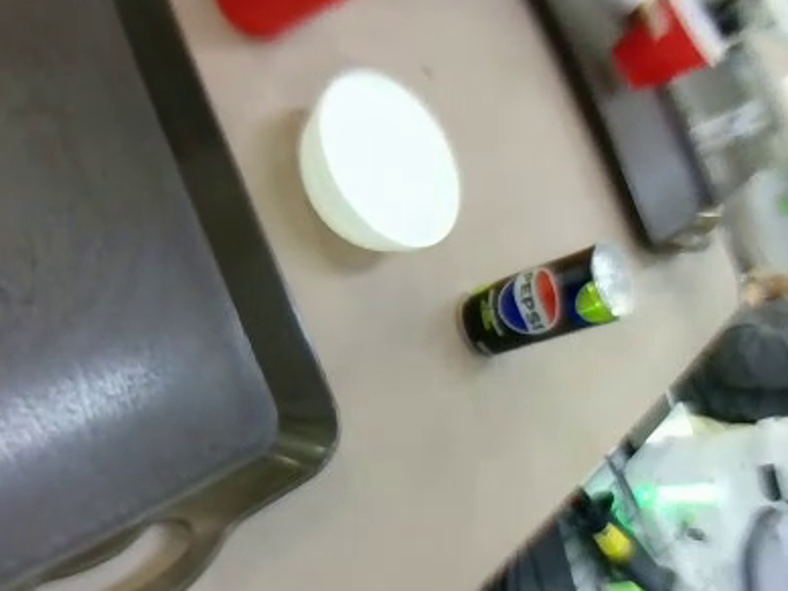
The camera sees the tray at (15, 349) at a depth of 301 mm.
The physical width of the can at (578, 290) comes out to 45 mm.
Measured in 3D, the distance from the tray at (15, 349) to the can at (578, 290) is 317 mm.
